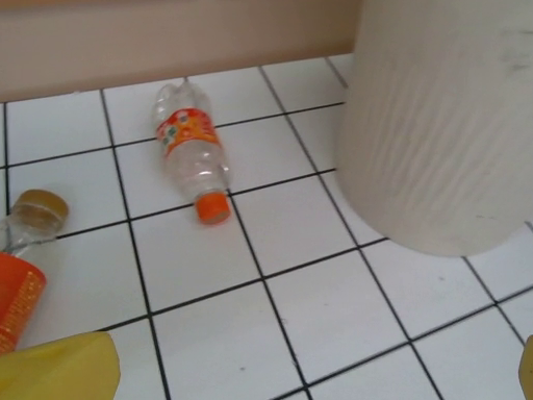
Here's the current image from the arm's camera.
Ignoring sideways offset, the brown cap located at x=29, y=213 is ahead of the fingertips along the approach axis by 0.24 m.
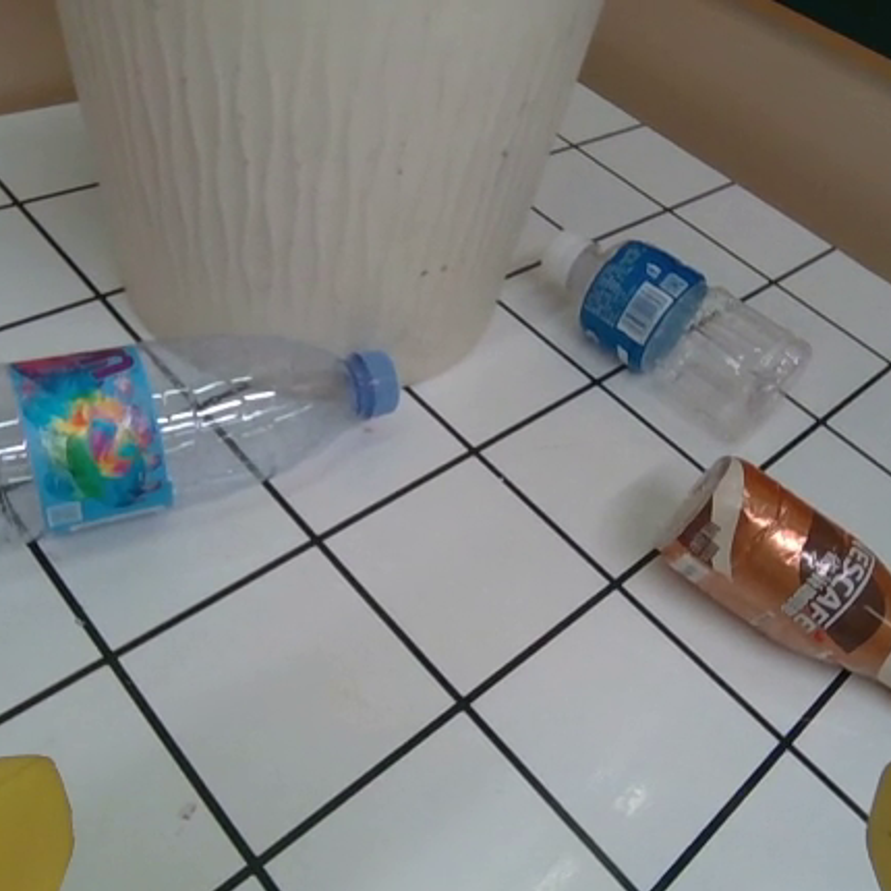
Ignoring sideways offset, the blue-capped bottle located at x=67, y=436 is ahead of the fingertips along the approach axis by 0.21 m.
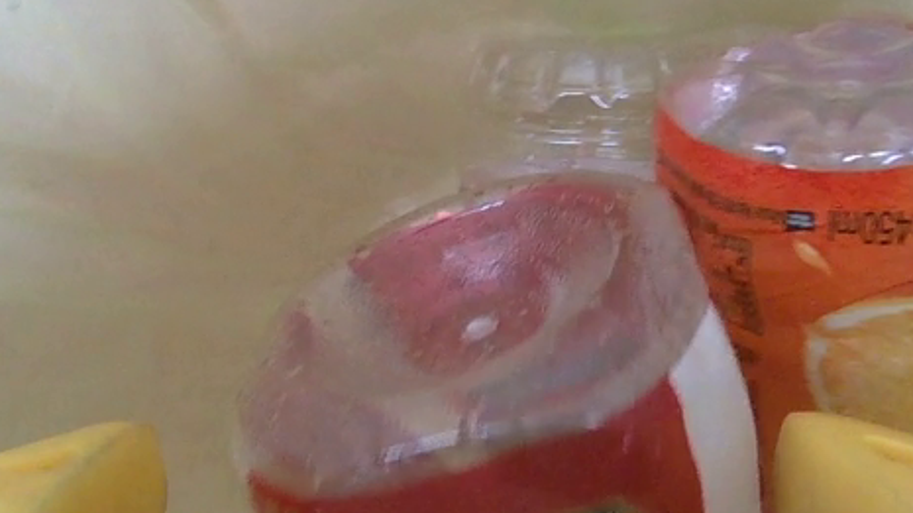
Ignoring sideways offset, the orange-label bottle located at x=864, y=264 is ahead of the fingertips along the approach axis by 0.02 m.
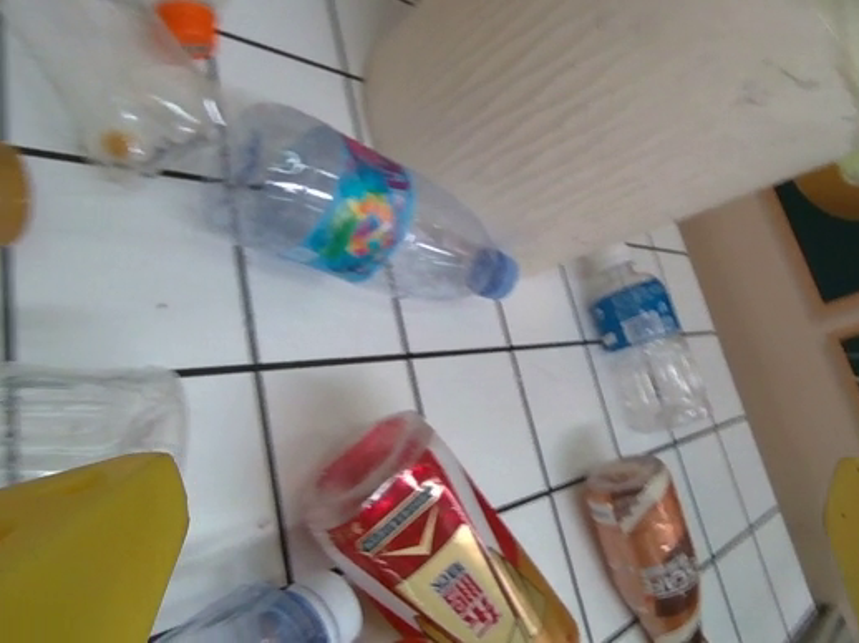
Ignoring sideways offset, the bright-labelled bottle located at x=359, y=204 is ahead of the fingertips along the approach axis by 0.22 m.
